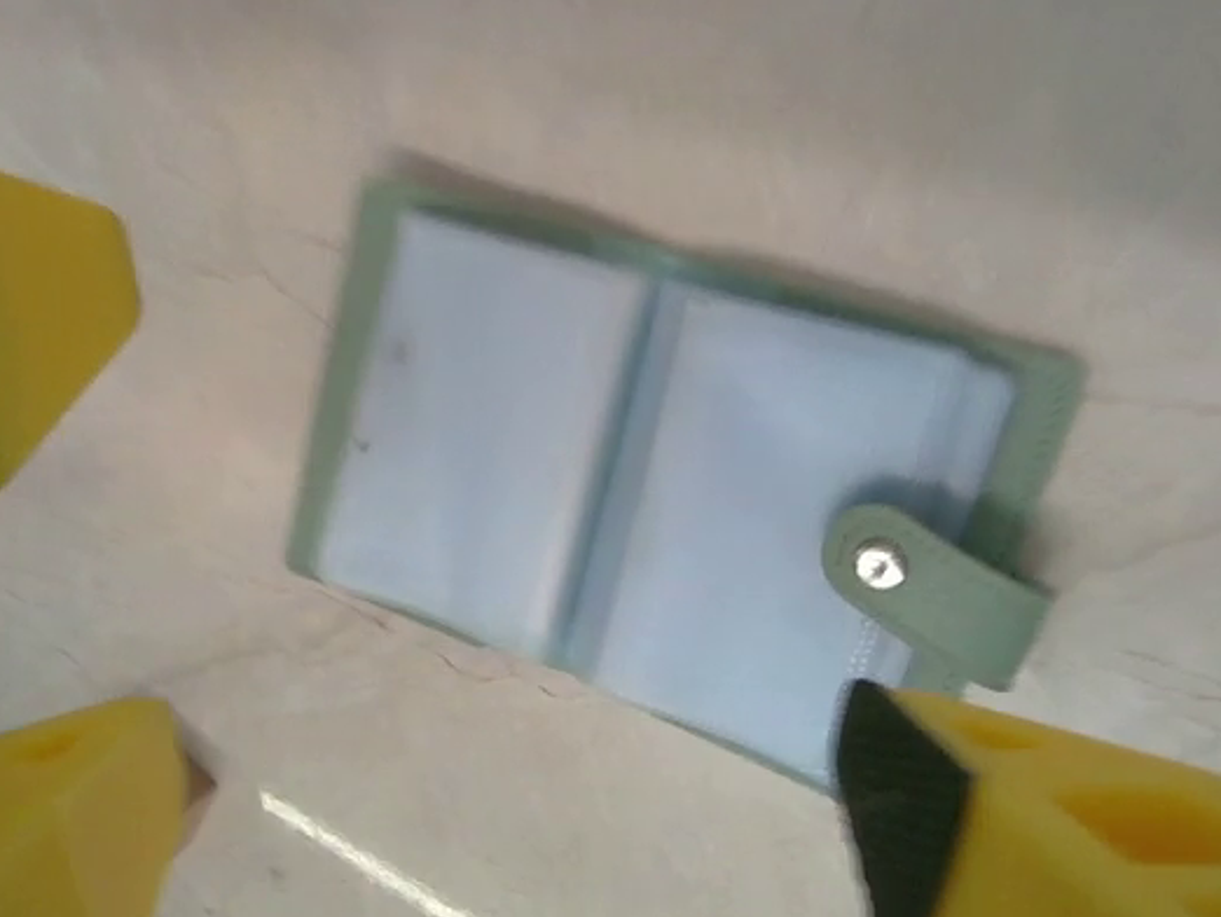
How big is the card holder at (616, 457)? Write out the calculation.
True span ≈ 17.4 cm
Edge pixels: (319, 402), (1044, 597)
Apparent span = √((1044 − 319)² + (597 − 402)²) = 751 px
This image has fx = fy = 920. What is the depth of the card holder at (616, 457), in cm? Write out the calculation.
Depth = focal length × true span ÷ apparent span = 920 × 17.4 ÷ 751 = 21.3 cm
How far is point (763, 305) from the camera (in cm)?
18.7
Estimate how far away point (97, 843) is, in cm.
7.6
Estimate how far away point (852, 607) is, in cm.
18.6
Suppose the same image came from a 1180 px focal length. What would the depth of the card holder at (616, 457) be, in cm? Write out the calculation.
Depth = focal length × true span ÷ apparent span = 1180 × 17.4 ÷ 751 = 27.3 cm
